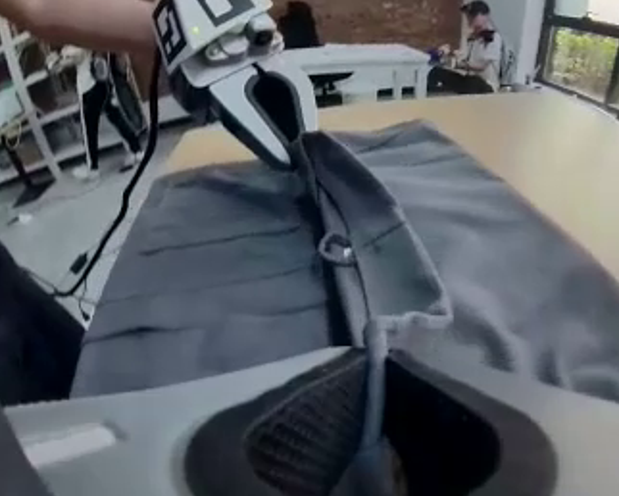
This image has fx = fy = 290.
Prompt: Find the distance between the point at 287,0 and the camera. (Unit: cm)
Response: Approximately 239.8 cm.

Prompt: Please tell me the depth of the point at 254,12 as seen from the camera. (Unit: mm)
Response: Approximately 206 mm.

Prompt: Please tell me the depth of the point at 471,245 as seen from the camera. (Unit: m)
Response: Approximately 0.209 m.

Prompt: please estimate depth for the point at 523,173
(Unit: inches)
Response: Approximately 12.1 in.

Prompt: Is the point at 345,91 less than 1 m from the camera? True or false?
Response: False.

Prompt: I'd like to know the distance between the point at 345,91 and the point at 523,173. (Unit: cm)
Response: Approximately 209.3 cm.

